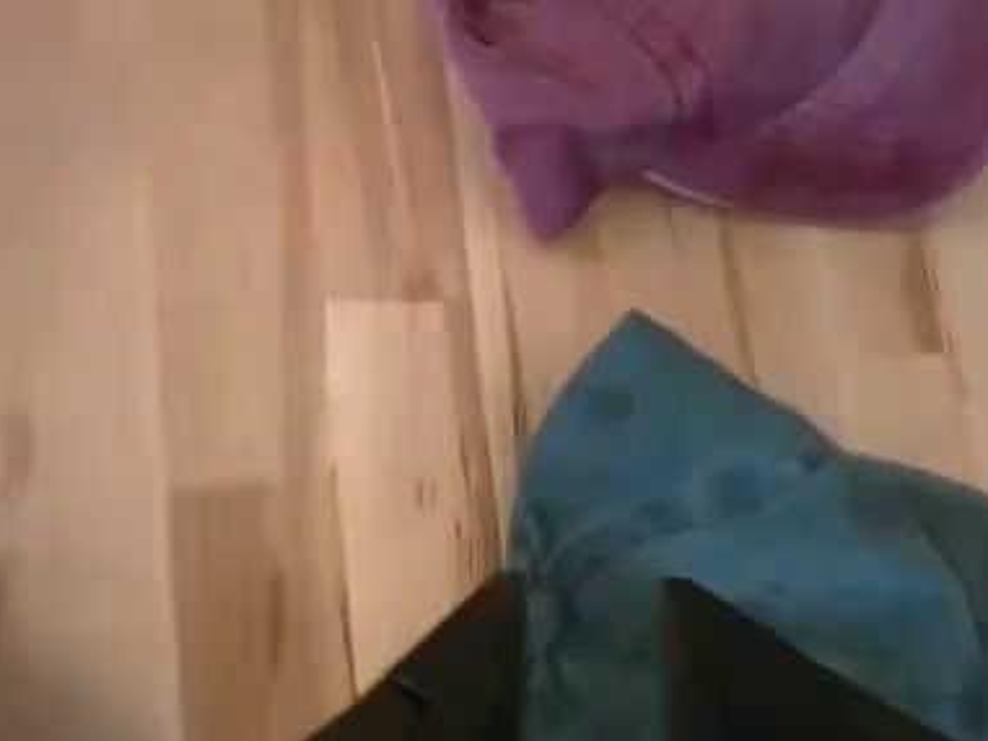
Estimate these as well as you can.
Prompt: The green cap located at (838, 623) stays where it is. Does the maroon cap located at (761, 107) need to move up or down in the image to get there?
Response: down

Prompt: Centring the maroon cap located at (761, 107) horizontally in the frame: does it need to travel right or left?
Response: left

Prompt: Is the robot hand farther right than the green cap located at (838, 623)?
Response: no

